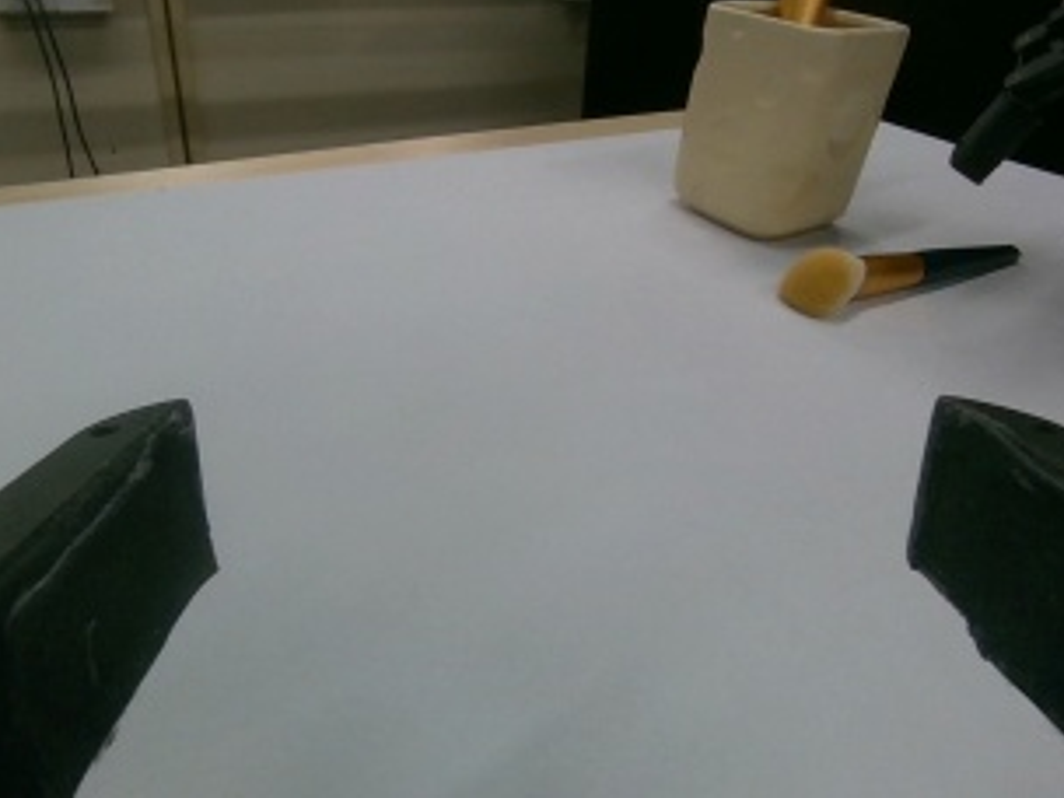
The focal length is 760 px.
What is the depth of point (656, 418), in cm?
27.3
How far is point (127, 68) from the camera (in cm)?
133.9
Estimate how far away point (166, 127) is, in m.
1.431
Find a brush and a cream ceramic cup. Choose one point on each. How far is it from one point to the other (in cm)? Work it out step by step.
Brush: at (834, 278), depth ≈ 34.0 cm
Cream ceramic cup: at (789, 89), depth ≈ 36.9 cm
Gap in the image plane ≈ 9.7 cm
Depth gap = 36.9 - 34.0 = 2.9 cm
Distance = sqrt(gap in the image plane^2 + depth gap^2) = sqrt(9.7^2 + 2.9^2) = 10.1 cm
